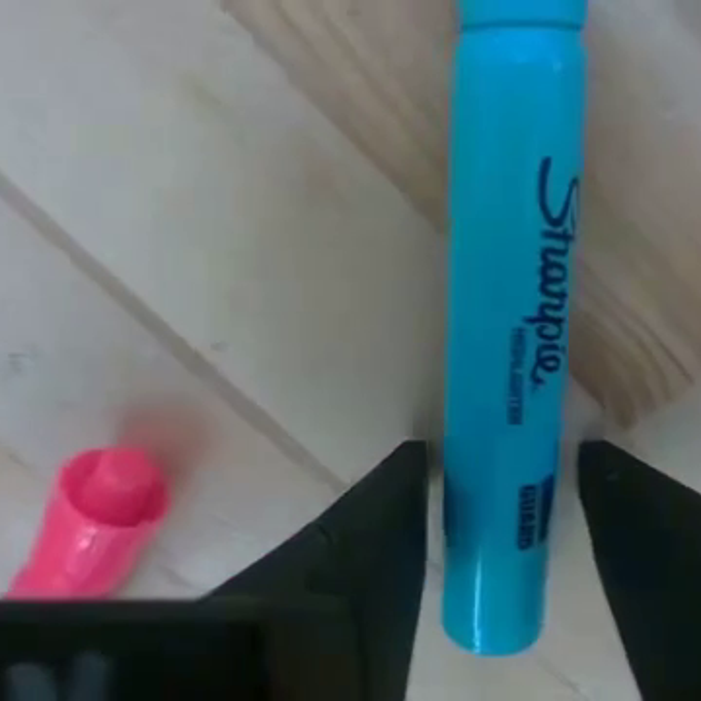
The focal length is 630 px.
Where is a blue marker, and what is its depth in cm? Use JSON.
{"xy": [518, 51], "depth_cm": 7.1}
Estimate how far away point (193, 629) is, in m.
0.04
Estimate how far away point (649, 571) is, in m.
0.08
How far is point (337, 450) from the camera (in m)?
0.10
